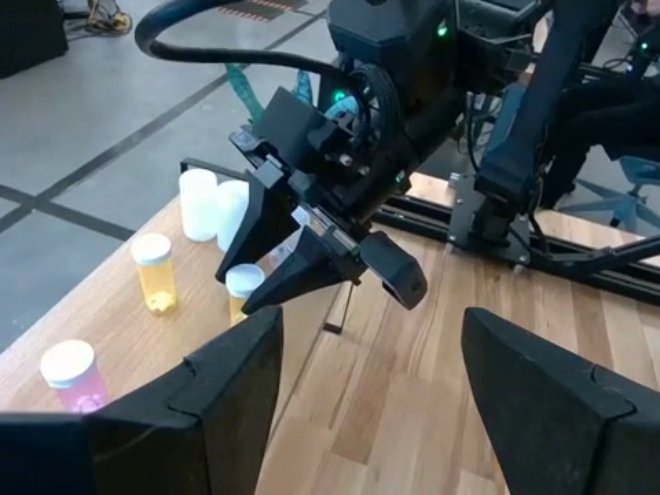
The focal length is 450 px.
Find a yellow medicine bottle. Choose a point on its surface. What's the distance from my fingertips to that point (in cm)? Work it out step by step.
Where the fingertips would meet: at (382, 329), depth ≈ 11.0 cm
Yellow medicine bottle: at (150, 248), depth ≈ 31.9 cm
Ahead = object depth - fingertip depth = 31.9 - 11.0 = 20.9 cm
Right of the fingertips ≈ -14.7 cm
Down from the fingertips ≈ -2.1 cm
Straight-line distance = sqrt(ahead^2 + right^2 + down^2) = sqrt(20.9^2 + (-14.7)^2 + (-2.1)^2) = 25.6 cm
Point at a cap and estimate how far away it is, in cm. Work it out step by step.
Location: (245, 277)
Edge pixels: (226, 281), (263, 281)
Apparent span = 263 - 226 = 37 px
Real span ≈ 2.5 cm
Distance = focal length * real span / apparent span = 450 * 2.5 / 37 = 30.4 cm
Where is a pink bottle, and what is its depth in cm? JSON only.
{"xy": [68, 365], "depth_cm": 24.2}
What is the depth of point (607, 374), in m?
0.071
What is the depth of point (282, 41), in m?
3.811
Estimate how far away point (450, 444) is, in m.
0.455
